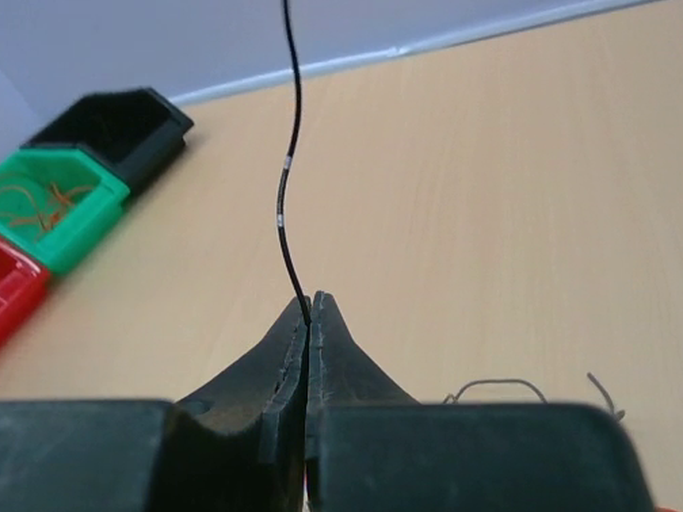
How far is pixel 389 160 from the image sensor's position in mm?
492

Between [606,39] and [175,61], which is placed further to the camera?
[175,61]

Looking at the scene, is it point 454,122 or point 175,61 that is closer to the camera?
point 454,122

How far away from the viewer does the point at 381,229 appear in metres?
0.43

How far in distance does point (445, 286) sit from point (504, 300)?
42mm

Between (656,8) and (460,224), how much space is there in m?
0.33

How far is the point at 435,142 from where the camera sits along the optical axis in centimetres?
48.6

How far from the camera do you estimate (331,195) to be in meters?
0.48

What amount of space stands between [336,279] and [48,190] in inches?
17.59

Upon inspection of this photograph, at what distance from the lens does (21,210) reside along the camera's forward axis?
0.64 meters

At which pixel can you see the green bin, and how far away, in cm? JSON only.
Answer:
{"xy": [72, 229], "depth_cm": 53.6}

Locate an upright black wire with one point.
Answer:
(281, 203)

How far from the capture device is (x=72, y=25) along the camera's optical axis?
0.75m

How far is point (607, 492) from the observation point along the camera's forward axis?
31 mm

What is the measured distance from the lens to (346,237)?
0.44 m

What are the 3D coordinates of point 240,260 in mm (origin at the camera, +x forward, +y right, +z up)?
(465, -88, -4)

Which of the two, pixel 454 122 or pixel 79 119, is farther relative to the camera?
pixel 79 119

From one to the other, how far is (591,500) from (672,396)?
28.8 centimetres

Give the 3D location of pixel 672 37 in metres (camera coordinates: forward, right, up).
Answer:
(0.472, 0.296, 0.195)
